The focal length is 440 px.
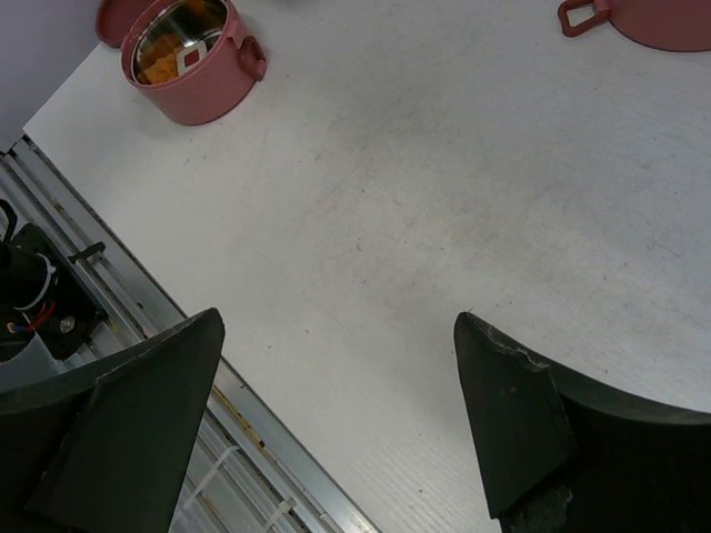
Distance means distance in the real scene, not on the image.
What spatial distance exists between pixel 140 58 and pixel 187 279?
27.9 centimetres

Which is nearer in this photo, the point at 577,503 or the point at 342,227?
the point at 577,503

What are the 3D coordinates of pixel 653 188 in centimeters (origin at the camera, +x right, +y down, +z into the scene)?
(22.8, -6.5, 32.8)

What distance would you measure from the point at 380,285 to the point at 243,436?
174 mm

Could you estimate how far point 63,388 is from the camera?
0.079m

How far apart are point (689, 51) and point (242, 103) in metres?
0.430

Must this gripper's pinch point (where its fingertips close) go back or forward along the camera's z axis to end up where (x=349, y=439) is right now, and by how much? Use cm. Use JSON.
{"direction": "forward", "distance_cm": 19.1}

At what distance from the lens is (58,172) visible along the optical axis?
1.902 ft

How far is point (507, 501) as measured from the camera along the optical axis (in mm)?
100

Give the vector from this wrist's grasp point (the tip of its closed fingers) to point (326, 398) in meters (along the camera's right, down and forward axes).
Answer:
(-0.018, 0.086, 0.208)

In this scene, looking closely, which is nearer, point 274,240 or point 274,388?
point 274,388

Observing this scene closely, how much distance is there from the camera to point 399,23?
0.463 metres

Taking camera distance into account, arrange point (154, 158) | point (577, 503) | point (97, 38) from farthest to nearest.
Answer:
1. point (97, 38)
2. point (154, 158)
3. point (577, 503)

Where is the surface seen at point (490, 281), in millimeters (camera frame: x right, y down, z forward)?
(107, 7, 345)

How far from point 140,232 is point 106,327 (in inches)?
4.28

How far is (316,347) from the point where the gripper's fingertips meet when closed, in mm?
231

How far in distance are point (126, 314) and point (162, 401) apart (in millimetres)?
408

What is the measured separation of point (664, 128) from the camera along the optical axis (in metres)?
0.340

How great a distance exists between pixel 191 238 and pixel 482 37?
35.8 centimetres

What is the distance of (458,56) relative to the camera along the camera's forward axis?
426mm

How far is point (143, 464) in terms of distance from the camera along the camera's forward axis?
9.5 centimetres

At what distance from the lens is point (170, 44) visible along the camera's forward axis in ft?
1.694

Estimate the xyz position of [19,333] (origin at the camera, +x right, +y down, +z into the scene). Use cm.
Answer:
(-37.6, 6.8, 48.1)

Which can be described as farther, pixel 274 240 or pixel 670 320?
pixel 274 240

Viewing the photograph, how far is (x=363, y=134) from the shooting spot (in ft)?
1.413

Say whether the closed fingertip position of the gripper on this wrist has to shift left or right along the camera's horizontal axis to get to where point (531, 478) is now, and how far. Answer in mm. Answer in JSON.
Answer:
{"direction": "right", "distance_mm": 41}

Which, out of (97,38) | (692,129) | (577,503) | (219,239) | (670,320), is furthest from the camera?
(97,38)
